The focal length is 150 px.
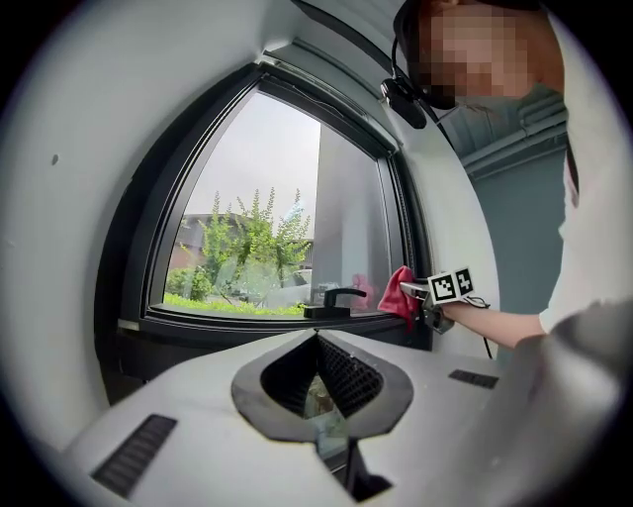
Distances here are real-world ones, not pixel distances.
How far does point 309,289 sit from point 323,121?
0.681 meters

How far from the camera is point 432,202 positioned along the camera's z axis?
1.586 feet

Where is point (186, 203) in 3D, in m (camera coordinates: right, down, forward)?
(-0.244, -0.099, 0.225)

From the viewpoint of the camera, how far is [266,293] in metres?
0.313

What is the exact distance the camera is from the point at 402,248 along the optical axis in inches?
19.98

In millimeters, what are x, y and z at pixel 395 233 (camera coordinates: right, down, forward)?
(317, -88, 543)

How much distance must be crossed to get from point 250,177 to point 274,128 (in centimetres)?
22.9

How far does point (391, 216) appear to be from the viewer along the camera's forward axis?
1.876 feet

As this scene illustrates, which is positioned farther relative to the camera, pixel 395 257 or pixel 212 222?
pixel 395 257

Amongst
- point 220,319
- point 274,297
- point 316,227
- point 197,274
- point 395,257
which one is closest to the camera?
point 220,319

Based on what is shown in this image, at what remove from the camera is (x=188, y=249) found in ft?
0.764

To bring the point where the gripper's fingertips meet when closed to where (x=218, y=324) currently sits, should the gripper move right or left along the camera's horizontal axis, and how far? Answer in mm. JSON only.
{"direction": "left", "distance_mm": 146}

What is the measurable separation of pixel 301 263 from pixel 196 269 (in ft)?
0.773

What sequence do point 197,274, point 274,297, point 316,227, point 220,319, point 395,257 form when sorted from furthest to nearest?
1. point 395,257
2. point 316,227
3. point 274,297
4. point 197,274
5. point 220,319

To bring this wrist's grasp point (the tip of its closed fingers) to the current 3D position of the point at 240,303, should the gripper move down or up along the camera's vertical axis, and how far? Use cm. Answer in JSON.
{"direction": "down", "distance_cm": 4.4}

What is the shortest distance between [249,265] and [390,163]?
0.747 m

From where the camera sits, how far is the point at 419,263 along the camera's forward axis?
0.473 metres

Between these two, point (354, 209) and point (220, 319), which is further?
point (354, 209)

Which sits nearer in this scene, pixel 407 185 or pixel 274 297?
pixel 274 297

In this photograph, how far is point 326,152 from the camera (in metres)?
0.509

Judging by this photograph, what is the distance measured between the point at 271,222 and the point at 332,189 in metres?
0.268

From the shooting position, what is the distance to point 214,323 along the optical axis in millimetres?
178

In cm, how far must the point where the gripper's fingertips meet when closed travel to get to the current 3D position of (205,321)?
17.8

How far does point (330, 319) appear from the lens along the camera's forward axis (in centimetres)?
28.9

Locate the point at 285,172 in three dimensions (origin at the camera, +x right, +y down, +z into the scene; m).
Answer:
(-0.084, -0.236, 0.390)

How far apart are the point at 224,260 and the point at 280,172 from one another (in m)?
0.278

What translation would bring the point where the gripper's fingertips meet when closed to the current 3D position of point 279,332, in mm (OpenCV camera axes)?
(-62, 64, 101)
